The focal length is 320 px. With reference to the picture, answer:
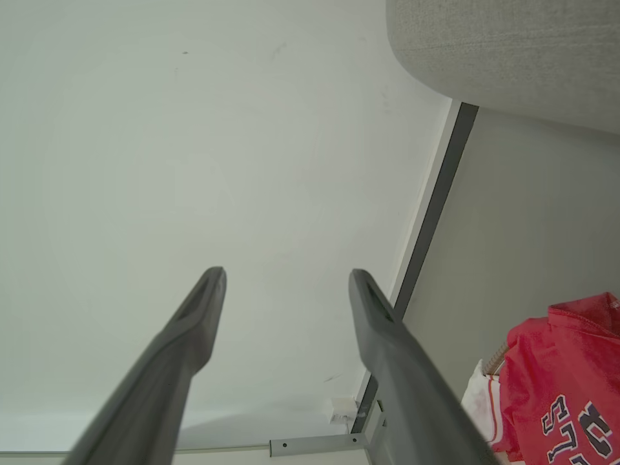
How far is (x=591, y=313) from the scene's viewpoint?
330mm

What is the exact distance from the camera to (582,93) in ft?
0.653

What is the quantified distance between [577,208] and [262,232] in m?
0.581

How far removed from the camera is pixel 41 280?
0.703 metres

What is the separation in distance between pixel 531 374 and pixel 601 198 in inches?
10.74

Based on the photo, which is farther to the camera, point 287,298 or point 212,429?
point 212,429

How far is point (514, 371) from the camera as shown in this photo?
386 mm

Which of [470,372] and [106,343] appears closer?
[470,372]

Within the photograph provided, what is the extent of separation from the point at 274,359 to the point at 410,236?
1.782 ft

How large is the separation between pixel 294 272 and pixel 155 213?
0.360 metres

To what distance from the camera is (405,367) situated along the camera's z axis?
0.071 meters

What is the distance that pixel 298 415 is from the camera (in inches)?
43.37

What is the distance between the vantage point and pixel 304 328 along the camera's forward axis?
91.1cm

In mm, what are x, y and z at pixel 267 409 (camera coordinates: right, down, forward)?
(-151, 621, 1055)

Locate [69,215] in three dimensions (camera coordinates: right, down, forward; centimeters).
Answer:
(-52.1, -3.9, 65.0)

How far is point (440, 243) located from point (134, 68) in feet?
2.481

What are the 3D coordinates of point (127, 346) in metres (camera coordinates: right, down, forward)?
(-0.514, 0.319, 0.832)

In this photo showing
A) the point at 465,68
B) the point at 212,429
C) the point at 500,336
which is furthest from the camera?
the point at 212,429

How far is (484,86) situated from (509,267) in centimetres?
42.9

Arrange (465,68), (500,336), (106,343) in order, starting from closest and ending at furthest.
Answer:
(465,68)
(500,336)
(106,343)

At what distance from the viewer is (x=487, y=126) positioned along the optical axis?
67.9 cm

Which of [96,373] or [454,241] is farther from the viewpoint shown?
[96,373]

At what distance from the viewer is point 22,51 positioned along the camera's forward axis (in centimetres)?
51.4
